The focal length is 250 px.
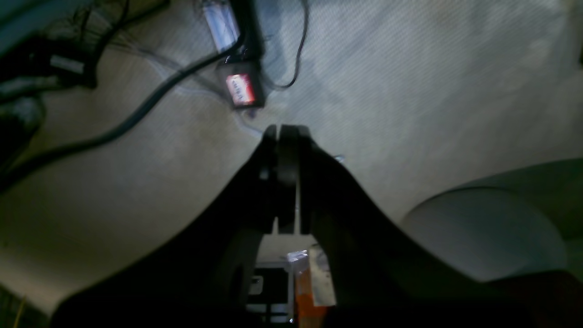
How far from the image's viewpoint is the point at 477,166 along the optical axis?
0.891 ft

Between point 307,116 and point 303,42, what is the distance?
0.065 meters

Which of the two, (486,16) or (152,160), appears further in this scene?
(152,160)

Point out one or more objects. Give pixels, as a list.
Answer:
- thick dark cable [113,132]
- labelled black box [240,88]

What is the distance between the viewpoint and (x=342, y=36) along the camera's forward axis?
0.188 metres

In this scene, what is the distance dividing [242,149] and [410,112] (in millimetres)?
166

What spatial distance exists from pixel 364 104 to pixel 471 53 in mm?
88

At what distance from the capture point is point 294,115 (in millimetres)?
233

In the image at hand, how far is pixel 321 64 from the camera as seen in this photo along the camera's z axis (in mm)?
202

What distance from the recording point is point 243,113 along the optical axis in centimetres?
23.1

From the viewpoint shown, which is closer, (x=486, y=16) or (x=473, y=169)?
(x=486, y=16)

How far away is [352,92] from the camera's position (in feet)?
0.713

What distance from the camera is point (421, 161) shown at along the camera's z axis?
267 mm

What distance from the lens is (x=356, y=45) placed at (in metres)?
0.191

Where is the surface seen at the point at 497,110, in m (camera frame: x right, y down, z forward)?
(0.188, -0.049, 0.227)

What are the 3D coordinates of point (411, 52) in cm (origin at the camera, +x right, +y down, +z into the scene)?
(9.3, -8.8, 19.5)

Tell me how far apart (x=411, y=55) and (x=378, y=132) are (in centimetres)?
7.3

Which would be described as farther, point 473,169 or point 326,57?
point 473,169
